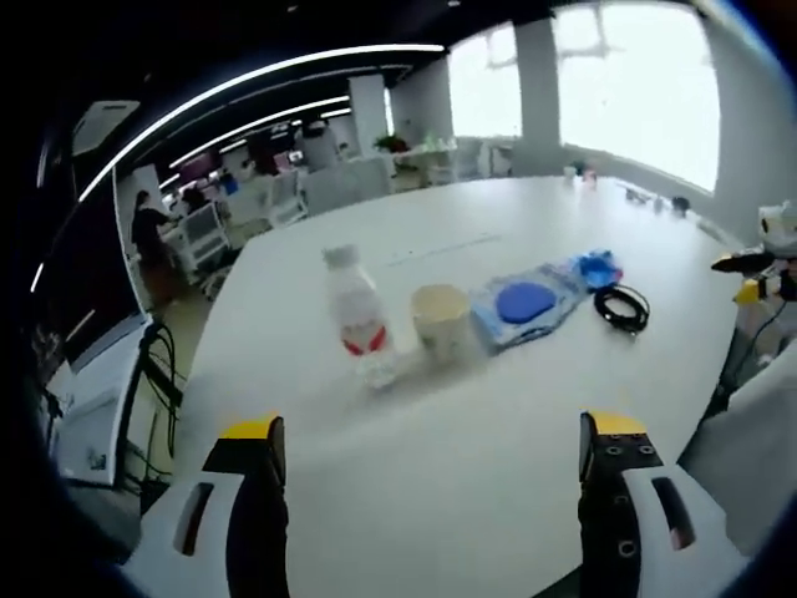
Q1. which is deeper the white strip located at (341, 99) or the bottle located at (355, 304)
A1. white strip

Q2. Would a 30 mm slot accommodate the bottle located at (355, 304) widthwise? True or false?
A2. False.

